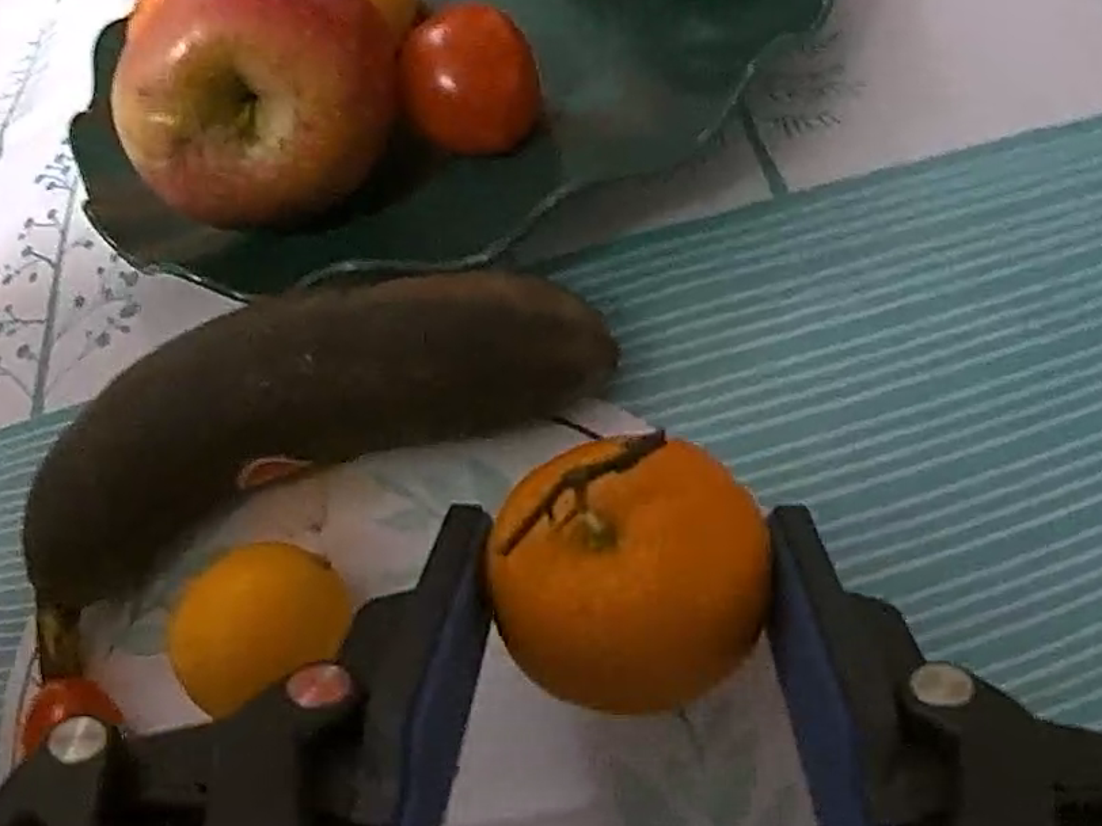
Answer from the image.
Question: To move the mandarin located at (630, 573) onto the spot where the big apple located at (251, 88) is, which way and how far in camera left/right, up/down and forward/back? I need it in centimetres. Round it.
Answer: left 8 / up 8 / forward 5

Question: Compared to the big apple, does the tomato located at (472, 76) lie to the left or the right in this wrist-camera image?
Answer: right

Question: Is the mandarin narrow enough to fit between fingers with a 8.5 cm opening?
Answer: Yep

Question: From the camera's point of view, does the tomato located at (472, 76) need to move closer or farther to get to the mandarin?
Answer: closer

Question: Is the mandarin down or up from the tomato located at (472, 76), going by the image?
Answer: down

